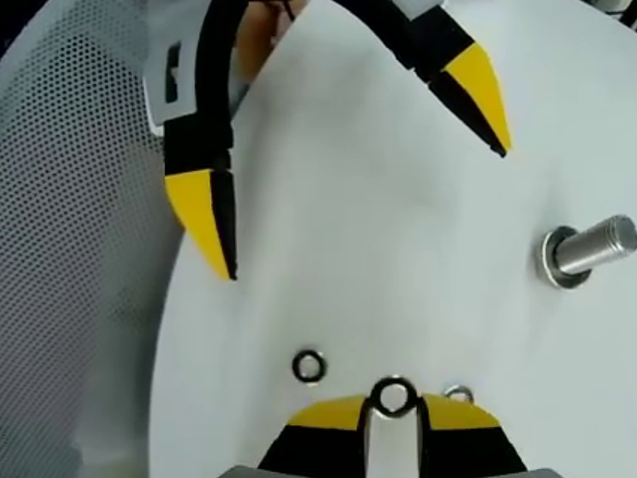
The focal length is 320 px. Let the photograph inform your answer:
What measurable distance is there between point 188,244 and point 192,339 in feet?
0.190

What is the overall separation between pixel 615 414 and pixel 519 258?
0.441 ft

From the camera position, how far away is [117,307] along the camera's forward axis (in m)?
0.198

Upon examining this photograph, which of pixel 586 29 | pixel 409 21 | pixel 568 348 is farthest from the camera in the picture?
pixel 586 29

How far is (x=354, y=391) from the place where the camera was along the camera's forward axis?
153 mm

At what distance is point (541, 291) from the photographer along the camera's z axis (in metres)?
0.147

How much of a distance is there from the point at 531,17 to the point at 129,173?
37.2 centimetres

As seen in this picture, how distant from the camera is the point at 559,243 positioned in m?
0.133

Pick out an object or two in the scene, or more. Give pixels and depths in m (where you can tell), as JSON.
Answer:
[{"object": "small washer", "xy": [394, 397]}, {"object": "bolt", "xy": [586, 250], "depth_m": 0.104}]

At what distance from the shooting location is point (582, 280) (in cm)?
12.7

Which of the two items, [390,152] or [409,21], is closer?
[409,21]

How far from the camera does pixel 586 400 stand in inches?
4.81

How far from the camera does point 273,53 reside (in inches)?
8.86

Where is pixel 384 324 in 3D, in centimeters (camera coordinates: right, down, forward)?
(3.4, 4.5, 15.9)

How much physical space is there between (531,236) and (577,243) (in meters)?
0.046

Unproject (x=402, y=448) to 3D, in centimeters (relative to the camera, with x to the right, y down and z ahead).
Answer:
(4.0, 11.3, 14.0)

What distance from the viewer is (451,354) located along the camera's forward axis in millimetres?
148

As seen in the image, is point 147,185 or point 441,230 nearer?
point 441,230
